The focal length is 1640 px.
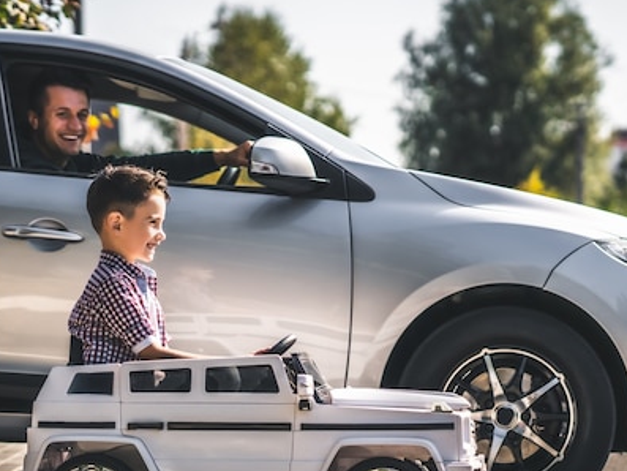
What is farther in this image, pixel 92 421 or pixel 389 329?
pixel 389 329

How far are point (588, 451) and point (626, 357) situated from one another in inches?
15.4

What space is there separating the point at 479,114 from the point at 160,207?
62274 mm

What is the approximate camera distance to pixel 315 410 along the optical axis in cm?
519

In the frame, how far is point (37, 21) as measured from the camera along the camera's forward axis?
11378mm

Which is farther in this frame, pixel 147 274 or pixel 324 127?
pixel 324 127

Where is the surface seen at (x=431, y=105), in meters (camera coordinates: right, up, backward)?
(4.88, 5.37, -67.53)

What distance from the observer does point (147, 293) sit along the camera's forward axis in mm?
5441

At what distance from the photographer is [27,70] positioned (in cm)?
667

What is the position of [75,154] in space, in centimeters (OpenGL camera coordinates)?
(-96, 33, -656)

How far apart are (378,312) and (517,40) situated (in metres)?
62.9

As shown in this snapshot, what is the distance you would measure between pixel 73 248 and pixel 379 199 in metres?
1.20

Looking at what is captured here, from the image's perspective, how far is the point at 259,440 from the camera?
5.21m

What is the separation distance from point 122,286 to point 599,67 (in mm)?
65485

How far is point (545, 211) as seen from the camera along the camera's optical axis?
21.4 ft

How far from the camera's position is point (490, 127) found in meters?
67.0

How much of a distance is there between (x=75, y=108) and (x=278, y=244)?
1.08 metres

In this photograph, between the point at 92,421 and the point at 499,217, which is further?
the point at 499,217

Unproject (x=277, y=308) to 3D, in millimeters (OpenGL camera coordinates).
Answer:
(-139, -281, -6254)

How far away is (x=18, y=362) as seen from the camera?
630cm

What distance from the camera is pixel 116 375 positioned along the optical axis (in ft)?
17.1
